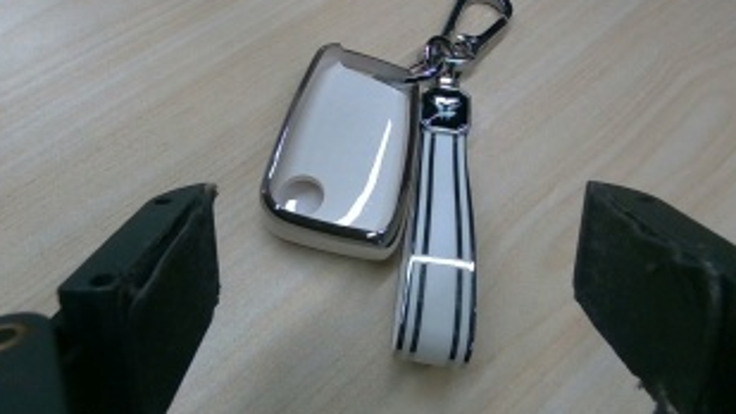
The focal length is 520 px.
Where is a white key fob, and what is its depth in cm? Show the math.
Location: (334, 191)
Endpoints: (278, 133), (411, 171)
Apparent size = √((411 − 278)² + (171 − 133)²) = 138 px
Real size ≈ 4.1 cm
Depth = focal length × real size ÷ apparent size = 520 × 4.1 ÷ 138 = 15.4 cm
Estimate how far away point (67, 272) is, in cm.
14.1
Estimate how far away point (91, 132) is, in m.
0.17
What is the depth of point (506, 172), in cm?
16.5
